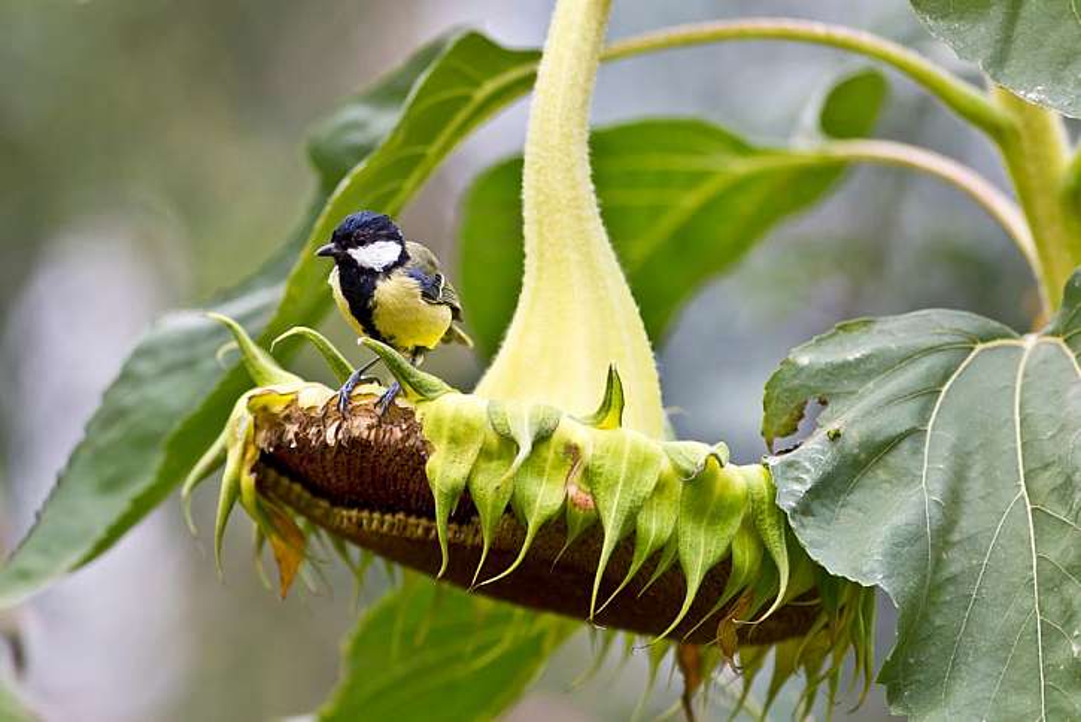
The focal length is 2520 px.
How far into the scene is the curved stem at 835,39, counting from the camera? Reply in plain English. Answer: From where the picture was taken, the curved stem at 835,39 is about 104.8 cm away.
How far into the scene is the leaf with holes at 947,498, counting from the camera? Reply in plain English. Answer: From where the picture was taken, the leaf with holes at 947,498 is about 86.2 cm away.
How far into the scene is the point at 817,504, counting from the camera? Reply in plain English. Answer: From where the picture was taken, the point at 817,504 is about 85.4 cm away.
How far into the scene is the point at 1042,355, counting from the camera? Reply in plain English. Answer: From where the picture was taken, the point at 1042,355 is about 91.3 cm away.
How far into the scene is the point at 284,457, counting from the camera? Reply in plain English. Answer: From where the picture was taken, the point at 284,457 is about 87.3 cm away.
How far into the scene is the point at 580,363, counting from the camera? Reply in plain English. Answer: From where the picture was taken, the point at 580,363 is about 91.2 cm away.
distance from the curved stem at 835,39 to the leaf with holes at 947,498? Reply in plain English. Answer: The Euclidean distance from the curved stem at 835,39 to the leaf with holes at 947,498 measures 26.0 cm.
